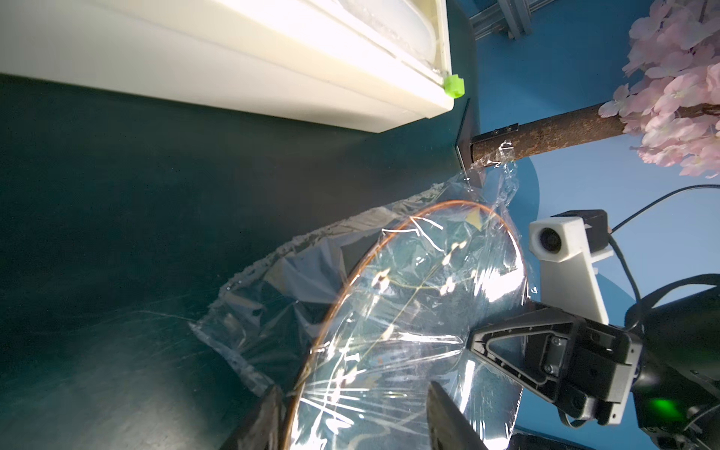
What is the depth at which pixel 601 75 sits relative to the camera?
450 millimetres

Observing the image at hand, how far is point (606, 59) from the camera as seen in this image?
1.457 ft

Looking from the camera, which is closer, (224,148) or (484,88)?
(224,148)

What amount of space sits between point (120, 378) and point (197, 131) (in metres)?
0.11

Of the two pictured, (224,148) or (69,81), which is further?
(224,148)

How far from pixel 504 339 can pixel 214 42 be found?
0.810 feet

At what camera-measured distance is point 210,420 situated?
0.435 ft

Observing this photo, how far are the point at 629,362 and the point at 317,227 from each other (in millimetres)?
237

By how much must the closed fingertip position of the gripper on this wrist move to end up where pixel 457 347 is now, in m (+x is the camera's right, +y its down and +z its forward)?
(0.075, 0.028, 0.092)

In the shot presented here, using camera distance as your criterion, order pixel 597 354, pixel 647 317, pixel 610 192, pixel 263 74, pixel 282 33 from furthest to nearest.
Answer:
1. pixel 610 192
2. pixel 647 317
3. pixel 597 354
4. pixel 263 74
5. pixel 282 33

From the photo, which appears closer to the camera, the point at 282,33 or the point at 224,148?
the point at 282,33

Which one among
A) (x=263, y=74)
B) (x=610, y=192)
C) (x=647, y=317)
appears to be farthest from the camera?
(x=610, y=192)

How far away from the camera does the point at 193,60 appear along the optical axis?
0.307ft

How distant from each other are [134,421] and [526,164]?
2.217 feet

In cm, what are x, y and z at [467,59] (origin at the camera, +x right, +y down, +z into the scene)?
(19.7, -29.3, 44.9)

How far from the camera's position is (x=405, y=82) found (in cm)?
14.1

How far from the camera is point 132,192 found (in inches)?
4.29

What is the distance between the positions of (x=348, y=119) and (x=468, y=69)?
394 mm

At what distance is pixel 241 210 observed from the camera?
14.5cm

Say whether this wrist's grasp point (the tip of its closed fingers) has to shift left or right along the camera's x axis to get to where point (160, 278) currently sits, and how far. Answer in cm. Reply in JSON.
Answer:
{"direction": "left", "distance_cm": 9.1}

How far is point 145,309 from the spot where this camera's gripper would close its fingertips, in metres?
0.10

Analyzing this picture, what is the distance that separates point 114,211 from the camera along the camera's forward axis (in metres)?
0.10

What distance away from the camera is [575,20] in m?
0.46

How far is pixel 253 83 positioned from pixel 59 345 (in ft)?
0.41

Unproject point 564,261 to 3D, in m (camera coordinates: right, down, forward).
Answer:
(0.173, 0.021, 0.209)

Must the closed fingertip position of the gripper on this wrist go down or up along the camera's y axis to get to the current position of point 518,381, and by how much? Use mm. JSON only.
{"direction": "down", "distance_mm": 57}

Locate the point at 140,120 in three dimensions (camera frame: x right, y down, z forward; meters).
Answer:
(-0.095, -0.047, 0.110)
